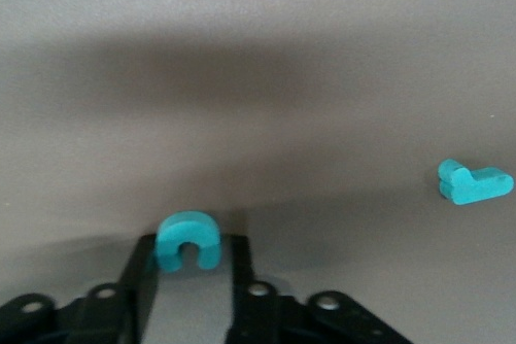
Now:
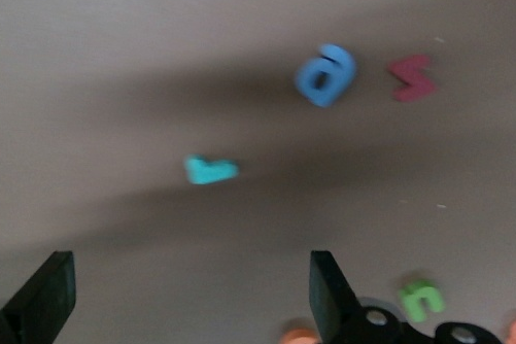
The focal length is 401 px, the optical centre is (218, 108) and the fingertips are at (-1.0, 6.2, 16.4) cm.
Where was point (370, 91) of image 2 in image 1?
out of view
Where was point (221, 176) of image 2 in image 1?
[490, 193]
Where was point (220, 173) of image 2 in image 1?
[488, 188]
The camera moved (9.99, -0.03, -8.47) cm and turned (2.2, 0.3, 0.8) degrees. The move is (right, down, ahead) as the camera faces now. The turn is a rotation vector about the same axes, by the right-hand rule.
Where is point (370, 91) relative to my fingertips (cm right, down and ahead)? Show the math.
In image 1: out of view, so can't triangulate
Estimated depth ≈ 24.1 cm
Right of the camera = (x − centre x) × depth / focal length = (370 − 218) × 24.1 / 401 = 9.1 cm
Down from the camera = (y − centre y) × depth / focal length = (91 − 108) × 24.1 / 401 = -1.0 cm
Offset = (right, down, depth) − fingertips = (9.1, -1.0, 24.1) − (-1.0, 6.2, 16.4) = (10.1, -7.2, 7.7) cm
Between the fingers? no
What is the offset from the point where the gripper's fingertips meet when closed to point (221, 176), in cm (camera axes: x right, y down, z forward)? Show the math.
In image 1: (490, 193)
Lens distortion: small
Corrected for the turn = (490, 193) rotated by (-2.2, -0.3, -0.8) degrees = (491, 205)
Parallax in x = 491 − 221 = 270 px
Pixels from centre = 491 − 218 = 273 px
Depth = (focal length × move right − pixels from centre × move ahead) / parallax = (401 × 9.99 − 273 × (-8.47)) / 270 = (4005.99 − (-2312.31)) / 270 = 6318.3 / 270 = 23.4 cm
Right of the camera = (x − centre x) × depth / focal length = (221 − 218) × 23.4 / 401 = 0.2 cm
Down from the camera = (y − centre y) × depth / focal length = (176 − 108) × 23.4 / 401 = 4.0 cm
Offset = (right, down, depth) − fingertips = (0.2, 4.0, 23.4) − (-1.0, 6.2, 16.4) = (1.2, -2.2, 7.0) cm
Between the fingers? no
